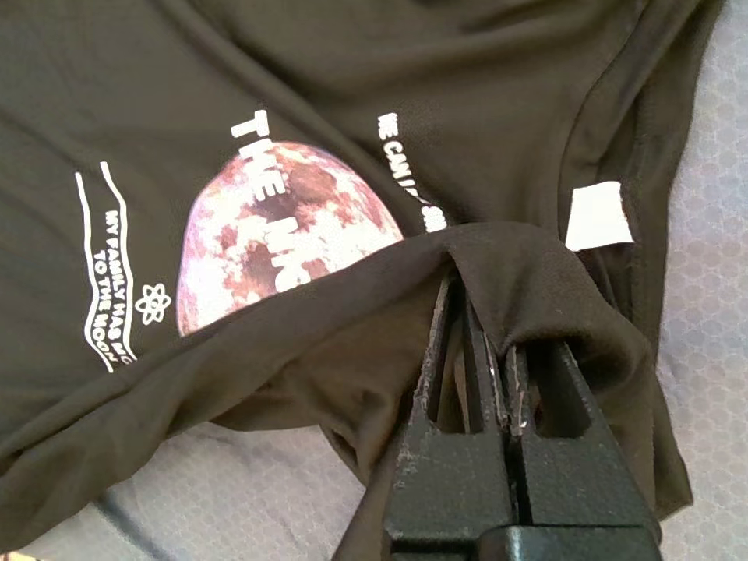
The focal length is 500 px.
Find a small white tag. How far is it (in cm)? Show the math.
Position in the image: (596, 220)
Edges: (590, 185), (599, 246)
Size in pixels = sqrt((599 - 590)^2 + (246 - 185)^2) = 62 px
Actual size ≈ 2.6 cm
Depth = focal length * actual size / size in pixels = 500 * 2.6 / 62 = 21.0 cm
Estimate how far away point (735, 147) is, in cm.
19.3
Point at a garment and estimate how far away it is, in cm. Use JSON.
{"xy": [236, 166], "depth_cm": 25.7}
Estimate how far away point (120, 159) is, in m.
0.283
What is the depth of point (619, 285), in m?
0.200
